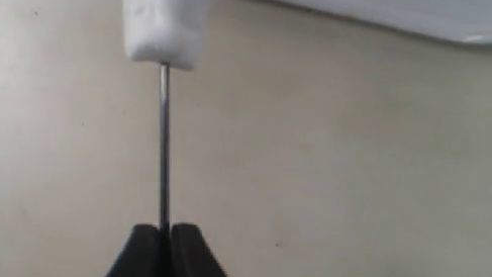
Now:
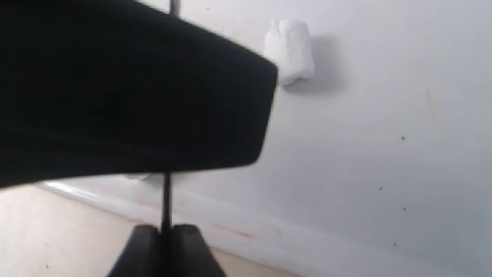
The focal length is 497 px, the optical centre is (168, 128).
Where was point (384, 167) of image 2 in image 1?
out of view
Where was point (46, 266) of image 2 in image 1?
[35, 13]
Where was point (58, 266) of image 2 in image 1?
[45, 11]
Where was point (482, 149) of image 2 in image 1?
out of view
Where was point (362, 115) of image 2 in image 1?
out of view
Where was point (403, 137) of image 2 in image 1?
out of view
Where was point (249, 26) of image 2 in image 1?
out of view
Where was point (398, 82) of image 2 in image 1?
out of view
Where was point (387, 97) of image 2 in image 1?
out of view
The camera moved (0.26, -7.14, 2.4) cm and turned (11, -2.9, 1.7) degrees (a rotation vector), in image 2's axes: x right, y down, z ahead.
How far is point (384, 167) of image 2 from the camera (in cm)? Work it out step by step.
Same point in image 1: out of view, so can't triangulate
Depth by eye ≈ 19.4 cm
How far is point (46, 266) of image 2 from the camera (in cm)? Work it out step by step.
Same point in image 1: (35, 13)
Lens distortion: small
With the camera's turn undone = (35, 13) rotated by (-11, 2.9, -1.7) degrees = (63, 115)
Parallax in y = 115 − 266 = -151 px
Pixels from centre = 115 − 128 = -13 px
Depth = (focal length × move down − pixels from centre × move ahead) ÷ parallax = (497 × (-7.14) − (-13) × 2.4) ÷ (-151) = (-3548.58 − (-31.2)) ÷ (-151) = -3517.38 ÷ (-151) = 23.3 cm
